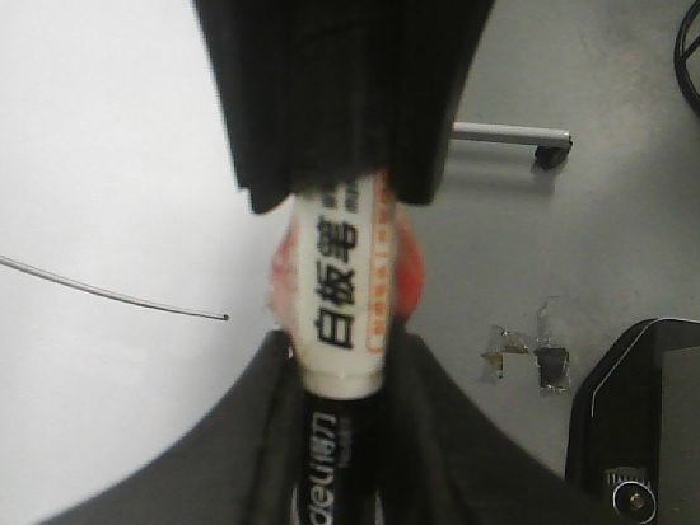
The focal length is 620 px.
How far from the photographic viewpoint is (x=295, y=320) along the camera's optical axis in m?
0.106

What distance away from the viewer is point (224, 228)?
35.2 centimetres

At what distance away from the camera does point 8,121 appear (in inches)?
10.99

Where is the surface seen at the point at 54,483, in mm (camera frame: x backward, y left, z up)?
(-286, 133, -99)

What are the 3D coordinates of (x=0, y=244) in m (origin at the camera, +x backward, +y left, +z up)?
(-0.275, 0.153, 0.008)

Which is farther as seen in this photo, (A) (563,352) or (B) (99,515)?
(A) (563,352)

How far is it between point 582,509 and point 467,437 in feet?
0.061

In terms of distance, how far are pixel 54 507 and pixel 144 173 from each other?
0.162m

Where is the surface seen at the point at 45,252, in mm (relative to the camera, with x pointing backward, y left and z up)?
(-287, 140, 5)

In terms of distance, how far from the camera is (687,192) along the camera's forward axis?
1183mm

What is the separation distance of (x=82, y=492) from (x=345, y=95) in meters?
0.276

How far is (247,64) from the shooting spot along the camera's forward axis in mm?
82

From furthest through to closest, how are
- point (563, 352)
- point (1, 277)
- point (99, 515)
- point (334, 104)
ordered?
point (563, 352) > point (1, 277) > point (334, 104) > point (99, 515)

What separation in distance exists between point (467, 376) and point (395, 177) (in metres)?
1.072

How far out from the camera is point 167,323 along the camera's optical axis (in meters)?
0.326

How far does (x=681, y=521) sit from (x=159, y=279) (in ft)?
2.169

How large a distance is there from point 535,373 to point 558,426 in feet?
0.307

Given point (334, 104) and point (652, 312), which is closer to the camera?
point (334, 104)

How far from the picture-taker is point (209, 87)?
348mm

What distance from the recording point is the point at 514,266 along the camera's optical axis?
1.190 m

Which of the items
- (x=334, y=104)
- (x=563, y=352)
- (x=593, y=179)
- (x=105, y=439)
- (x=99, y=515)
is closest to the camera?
(x=99, y=515)

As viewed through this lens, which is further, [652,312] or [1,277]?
[652,312]

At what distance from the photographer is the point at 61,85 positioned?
0.294 m
